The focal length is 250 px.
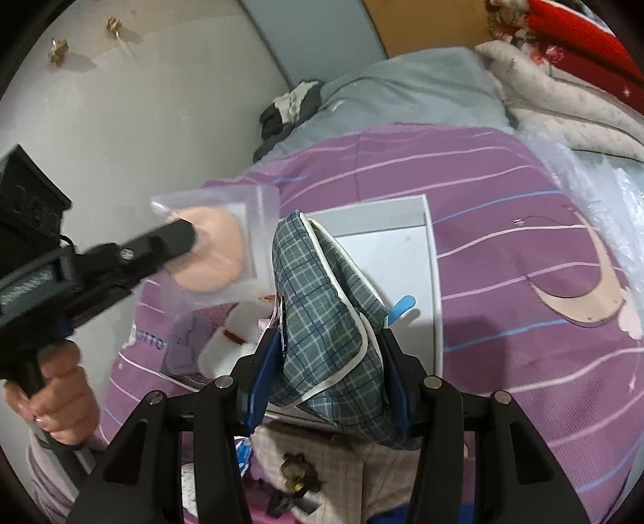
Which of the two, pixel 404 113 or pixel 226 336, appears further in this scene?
pixel 404 113

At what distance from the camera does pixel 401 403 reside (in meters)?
0.068

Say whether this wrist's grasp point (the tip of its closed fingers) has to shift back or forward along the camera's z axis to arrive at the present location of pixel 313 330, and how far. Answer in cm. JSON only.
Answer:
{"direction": "back", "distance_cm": 3.5}

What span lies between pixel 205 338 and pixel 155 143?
1.657ft

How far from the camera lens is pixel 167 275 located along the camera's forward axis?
10.9cm

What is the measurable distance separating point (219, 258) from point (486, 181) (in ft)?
0.808

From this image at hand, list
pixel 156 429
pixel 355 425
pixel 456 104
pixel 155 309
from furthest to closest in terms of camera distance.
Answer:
1. pixel 456 104
2. pixel 155 309
3. pixel 355 425
4. pixel 156 429

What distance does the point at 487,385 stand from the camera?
125mm

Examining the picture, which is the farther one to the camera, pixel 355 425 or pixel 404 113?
pixel 404 113

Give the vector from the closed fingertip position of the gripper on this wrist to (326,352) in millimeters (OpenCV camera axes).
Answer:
(-2, -5, -40)

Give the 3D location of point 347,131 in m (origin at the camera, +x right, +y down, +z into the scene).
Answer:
(0.039, -0.279, 0.441)

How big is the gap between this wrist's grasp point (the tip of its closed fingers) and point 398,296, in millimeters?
88

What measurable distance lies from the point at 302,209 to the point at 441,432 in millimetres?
272

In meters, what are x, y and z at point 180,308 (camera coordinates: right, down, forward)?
(-0.080, 0.021, 0.115)

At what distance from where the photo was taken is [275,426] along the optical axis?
12.1cm

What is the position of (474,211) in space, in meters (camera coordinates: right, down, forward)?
(0.135, -0.053, 0.194)

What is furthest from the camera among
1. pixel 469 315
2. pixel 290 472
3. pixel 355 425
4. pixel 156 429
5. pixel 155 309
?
pixel 155 309

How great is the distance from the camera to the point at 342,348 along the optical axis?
0.288 feet

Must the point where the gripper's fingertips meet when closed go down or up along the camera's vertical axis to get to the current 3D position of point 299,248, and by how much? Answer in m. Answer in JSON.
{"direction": "up", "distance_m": 0.046}

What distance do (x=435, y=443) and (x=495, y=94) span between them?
0.706m

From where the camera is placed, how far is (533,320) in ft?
0.409

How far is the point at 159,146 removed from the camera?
0.425 metres

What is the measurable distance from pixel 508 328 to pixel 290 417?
156mm

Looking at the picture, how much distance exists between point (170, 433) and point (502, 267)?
0.219 metres

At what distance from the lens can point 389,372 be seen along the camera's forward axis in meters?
0.085

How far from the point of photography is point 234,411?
0.208 ft

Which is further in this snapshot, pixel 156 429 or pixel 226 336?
pixel 226 336
